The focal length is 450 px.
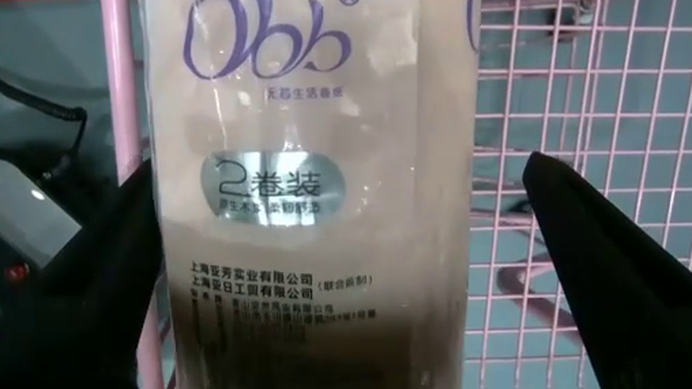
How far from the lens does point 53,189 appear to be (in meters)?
0.607

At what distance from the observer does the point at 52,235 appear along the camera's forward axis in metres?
0.603

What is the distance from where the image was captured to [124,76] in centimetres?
16.7

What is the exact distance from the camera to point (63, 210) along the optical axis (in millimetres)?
595

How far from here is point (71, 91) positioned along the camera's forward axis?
759 millimetres

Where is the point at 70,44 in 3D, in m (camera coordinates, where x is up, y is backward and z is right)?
(0.264, -0.737, -0.483)

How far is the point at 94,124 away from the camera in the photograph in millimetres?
775

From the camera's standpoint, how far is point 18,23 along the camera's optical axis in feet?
2.380

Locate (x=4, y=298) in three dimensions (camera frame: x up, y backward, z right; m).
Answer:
(-0.158, -0.637, -0.515)

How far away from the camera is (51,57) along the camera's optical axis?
0.742m

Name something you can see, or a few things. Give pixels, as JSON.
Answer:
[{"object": "pack", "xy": [311, 143]}]
